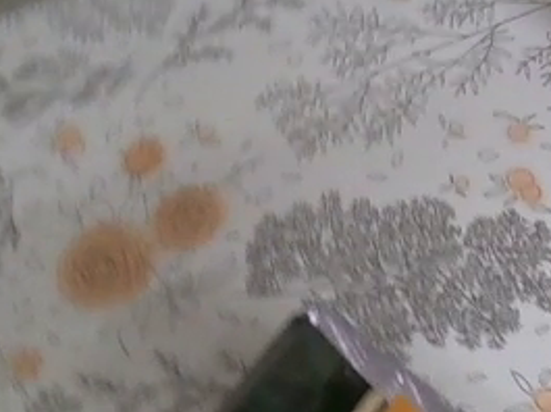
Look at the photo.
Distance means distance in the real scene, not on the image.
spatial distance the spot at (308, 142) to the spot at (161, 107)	7.2 cm
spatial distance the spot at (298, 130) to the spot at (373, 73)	4.5 cm
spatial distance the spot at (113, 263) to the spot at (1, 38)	14.4 cm
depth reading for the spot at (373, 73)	38.1 cm
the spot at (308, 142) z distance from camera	36.6 cm
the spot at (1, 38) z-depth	41.5 cm
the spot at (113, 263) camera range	34.5 cm
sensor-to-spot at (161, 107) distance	38.4 cm
